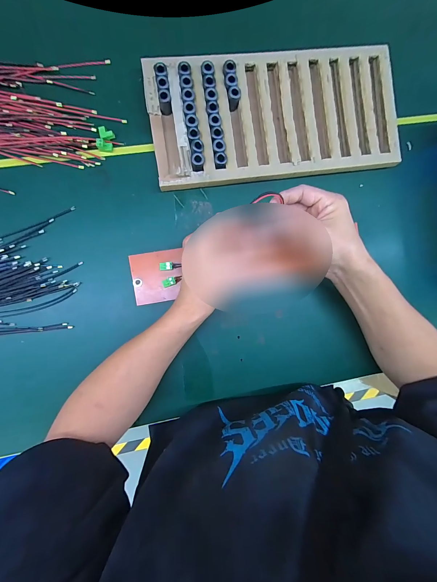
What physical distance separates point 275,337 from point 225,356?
82mm

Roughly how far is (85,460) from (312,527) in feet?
0.695

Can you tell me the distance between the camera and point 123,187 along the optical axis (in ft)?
1.186

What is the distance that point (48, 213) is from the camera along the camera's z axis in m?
0.352

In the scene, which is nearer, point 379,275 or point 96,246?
point 379,275

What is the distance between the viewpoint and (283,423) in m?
0.256

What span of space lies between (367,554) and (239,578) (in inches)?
2.96

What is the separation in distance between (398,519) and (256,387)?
0.783 feet

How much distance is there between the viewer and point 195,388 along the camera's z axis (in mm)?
380

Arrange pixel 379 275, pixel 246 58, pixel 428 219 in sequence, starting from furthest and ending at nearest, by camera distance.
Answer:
1. pixel 428 219
2. pixel 246 58
3. pixel 379 275

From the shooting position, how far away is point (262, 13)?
62.3cm

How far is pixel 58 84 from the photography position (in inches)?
13.70

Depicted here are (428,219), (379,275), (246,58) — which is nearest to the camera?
(379,275)

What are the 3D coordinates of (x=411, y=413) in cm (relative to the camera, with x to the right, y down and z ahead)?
(24.6, 15.6, 32.3)

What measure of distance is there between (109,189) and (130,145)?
71 millimetres

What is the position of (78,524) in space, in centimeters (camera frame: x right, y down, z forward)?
(-10.8, 18.1, 19.6)

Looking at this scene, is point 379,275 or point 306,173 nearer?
point 379,275

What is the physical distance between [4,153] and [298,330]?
479 mm

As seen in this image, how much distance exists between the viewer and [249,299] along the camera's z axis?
15.16 inches

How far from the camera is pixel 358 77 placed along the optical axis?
380 millimetres

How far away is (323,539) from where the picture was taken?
154 mm

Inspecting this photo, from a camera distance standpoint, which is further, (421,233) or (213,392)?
(421,233)

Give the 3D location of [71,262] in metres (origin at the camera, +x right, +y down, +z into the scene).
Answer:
(-0.207, -0.040, 0.357)
